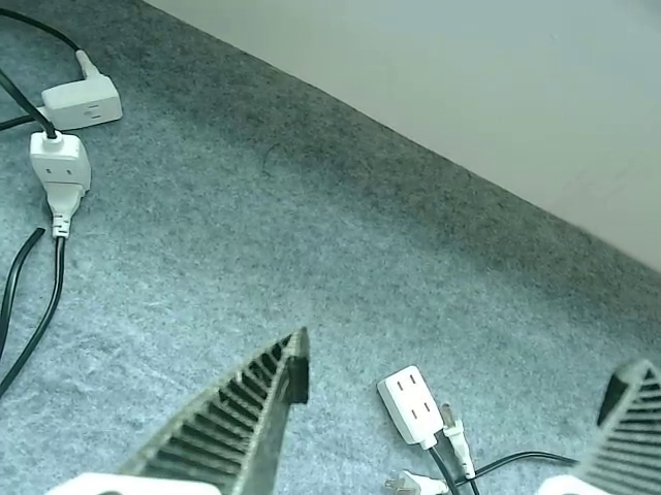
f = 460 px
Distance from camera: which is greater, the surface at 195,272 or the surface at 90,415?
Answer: the surface at 195,272
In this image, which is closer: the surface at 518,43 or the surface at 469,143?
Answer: the surface at 518,43
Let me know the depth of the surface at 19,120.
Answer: 344 mm
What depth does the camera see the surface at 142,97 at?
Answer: 388 mm
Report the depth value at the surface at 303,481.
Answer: 314 mm
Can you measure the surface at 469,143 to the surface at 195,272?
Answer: 283 mm
